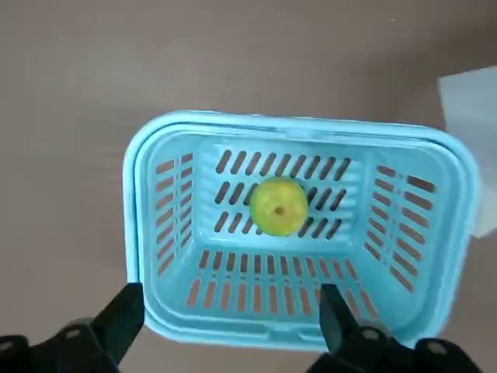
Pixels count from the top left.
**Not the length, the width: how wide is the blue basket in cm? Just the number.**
32.3

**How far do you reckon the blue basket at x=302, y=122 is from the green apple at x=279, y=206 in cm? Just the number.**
15.1

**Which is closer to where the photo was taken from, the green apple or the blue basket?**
blue basket

